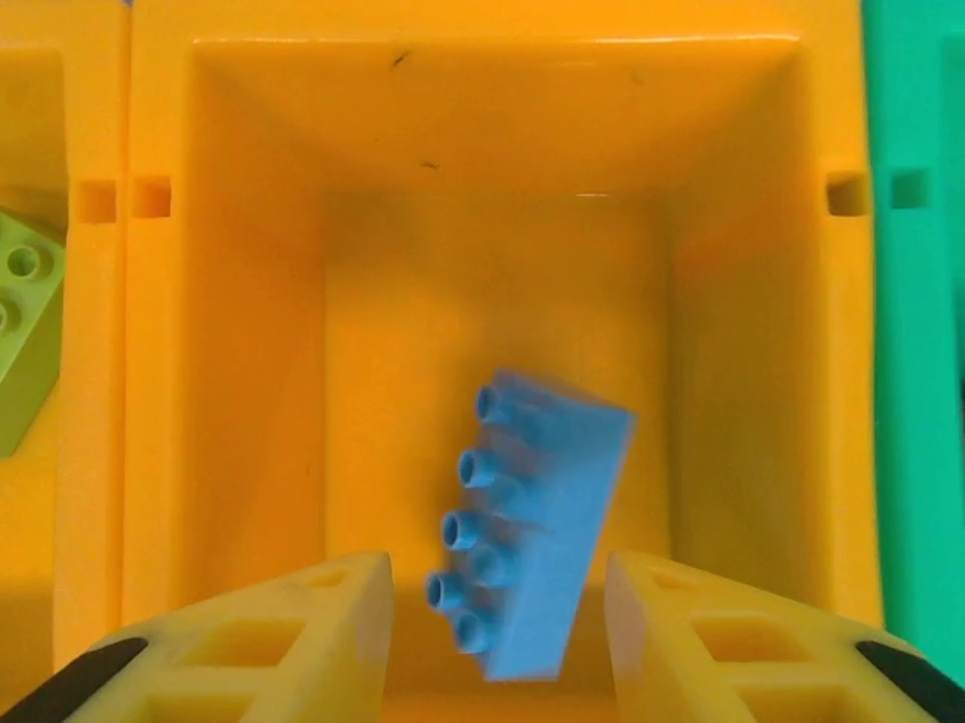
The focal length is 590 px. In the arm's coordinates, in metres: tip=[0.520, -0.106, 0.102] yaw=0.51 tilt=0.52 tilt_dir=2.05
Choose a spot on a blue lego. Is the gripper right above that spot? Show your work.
Blue lego: at (540, 470)
Going straight down, the gripper lands at: (494, 534)
Offset right in the image ≈ 0.010 m
Offset up in the image ≈ 0.014 m
Image right, in the arm's axes = (cos(yaw), sin(yaw)) = (cos(0.51), sin(0.51)) = (0.873, 0.488)
Image up, in the arm's axes = (-sin(yaw), cos(yaw)) = (-0.488, 0.873)
Move = offset right * image right + offset up * image up = 0.010 * (0.873, 0.488) + 0.014 * (-0.488, 0.873) = (0.002, 0.017) m
Goal = tip + move = (0.520, -0.106) + (0.002, 0.017) = (0.522, -0.089) m
Length of the move = sqrt(0.002^2 + 0.017^2) = 0.017 m
Lined up (within 0.02 m)? 0.017 < 0.02, so yes
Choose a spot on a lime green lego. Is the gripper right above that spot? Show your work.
Lime green lego: at (32, 256)
Going straight down, the gripper lands at: (494, 534)
Offset right in the image ≈ -0.119 m
Offset up in the image ≈ 0.066 m
Image right, in the arm's axes = (cos(yaw), sin(yaw)) = (cos(0.51), sin(0.51)) = (0.873, 0.488)
Image up, in the arm's axes = (-sin(yaw), cos(yaw)) = (-0.488, 0.873)
Move = offset right * image right + offset up * image up = -0.119 * (0.873, 0.488) + 0.066 * (-0.488, 0.873) = (-0.136, 0.000) m
Goal = tip + move = (0.520, -0.106) + (-0.136, 0.000) = (0.384, -0.106) m
Length of the move = sqrt((-0.136)^2 + 0.000^2) = 0.136 m
Lined up (within 0.02 m)? 0.136 >= 0.02, so no
